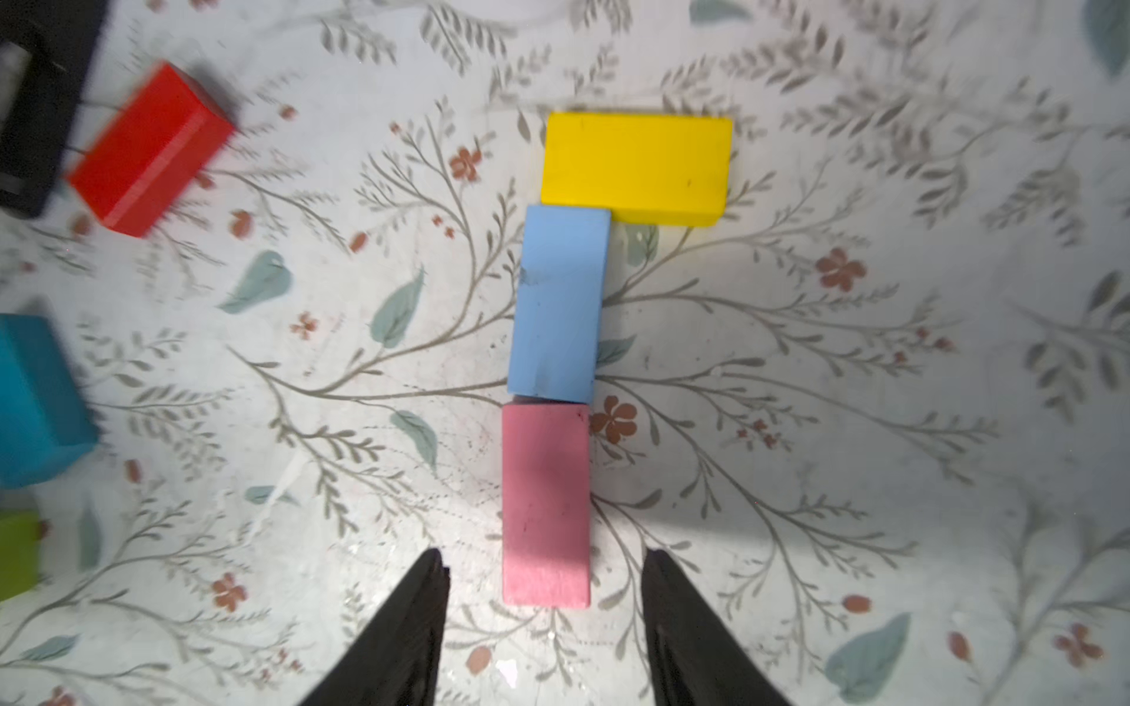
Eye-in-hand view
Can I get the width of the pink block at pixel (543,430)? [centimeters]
Maybe 2.8 centimeters.
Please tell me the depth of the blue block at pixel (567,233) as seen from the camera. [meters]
It's roughly 0.133 meters from the lens.
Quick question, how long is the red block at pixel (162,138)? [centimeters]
It's 6.2 centimeters long.
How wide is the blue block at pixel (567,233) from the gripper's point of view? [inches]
Approximately 1.1 inches.
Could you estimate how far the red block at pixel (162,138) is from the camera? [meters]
The camera is 0.153 meters from the red block at pixel (162,138).
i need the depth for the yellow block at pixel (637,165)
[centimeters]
Roughly 13.1 centimeters from the viewpoint.
